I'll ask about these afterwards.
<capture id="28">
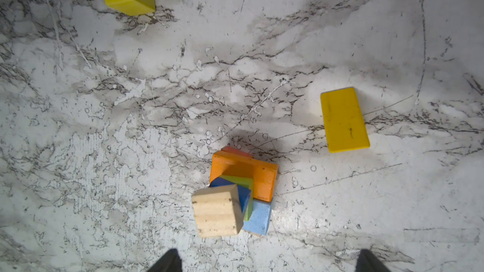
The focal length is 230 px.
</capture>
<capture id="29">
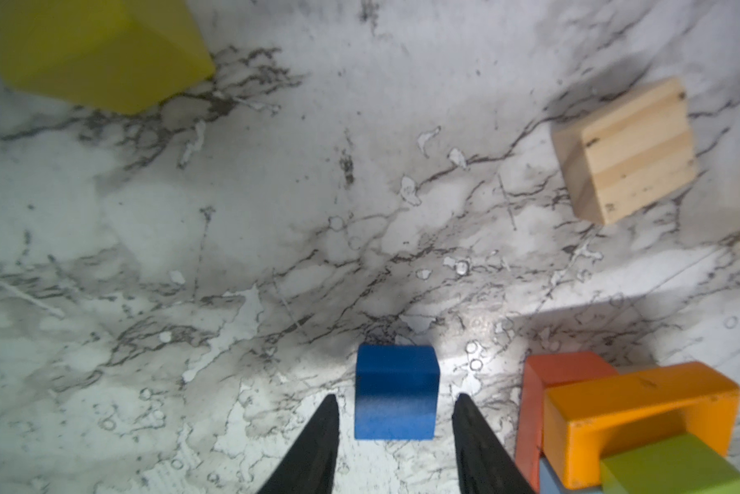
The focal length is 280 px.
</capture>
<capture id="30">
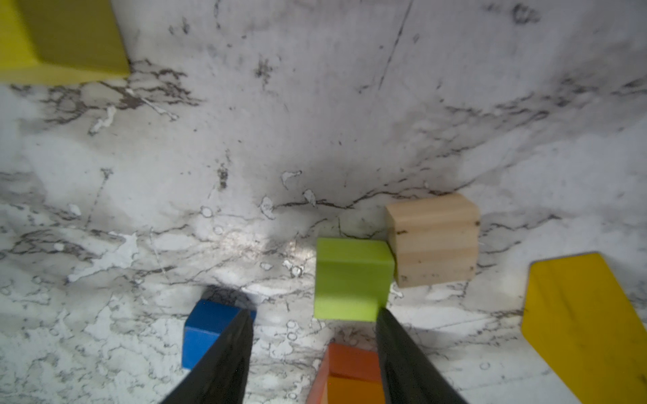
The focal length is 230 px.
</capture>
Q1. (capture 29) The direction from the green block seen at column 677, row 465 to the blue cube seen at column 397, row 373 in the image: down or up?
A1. up

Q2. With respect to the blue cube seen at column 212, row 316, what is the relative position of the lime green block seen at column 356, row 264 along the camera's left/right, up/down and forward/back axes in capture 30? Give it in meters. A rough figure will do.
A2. right: 0.06; up: 0.03; back: 0.02

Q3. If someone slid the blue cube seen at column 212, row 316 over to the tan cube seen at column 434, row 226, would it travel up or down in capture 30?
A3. up

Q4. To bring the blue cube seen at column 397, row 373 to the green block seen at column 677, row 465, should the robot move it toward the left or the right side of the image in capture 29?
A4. right

